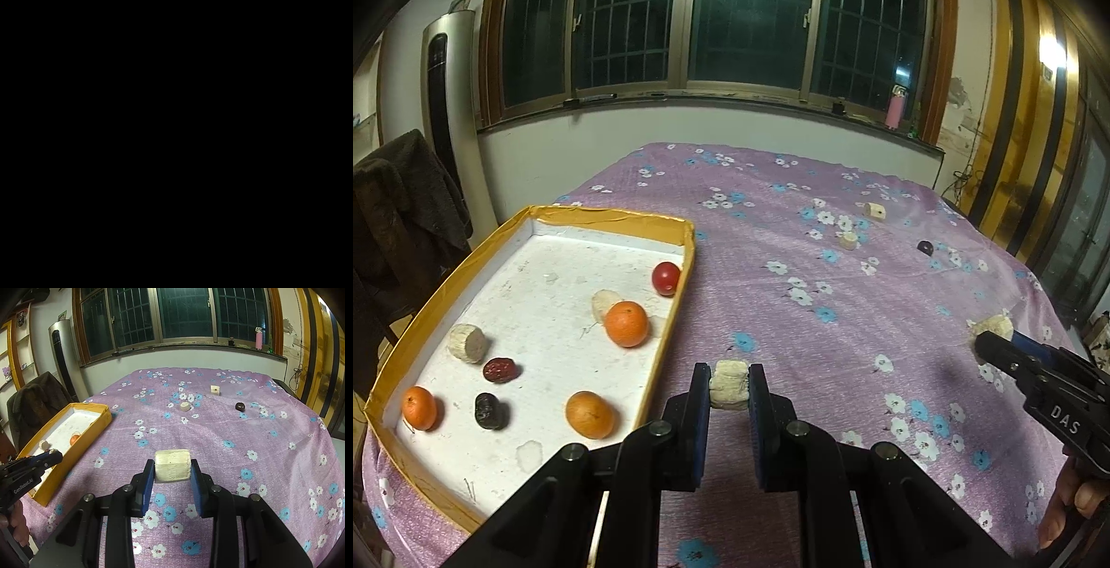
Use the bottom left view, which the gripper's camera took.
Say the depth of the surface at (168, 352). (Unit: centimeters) About 122.6 centimetres
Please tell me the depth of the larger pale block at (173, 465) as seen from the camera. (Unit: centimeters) About 10.7 centimetres
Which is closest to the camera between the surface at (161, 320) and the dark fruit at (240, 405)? The dark fruit at (240, 405)
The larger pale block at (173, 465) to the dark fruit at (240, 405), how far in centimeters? About 28.7 centimetres
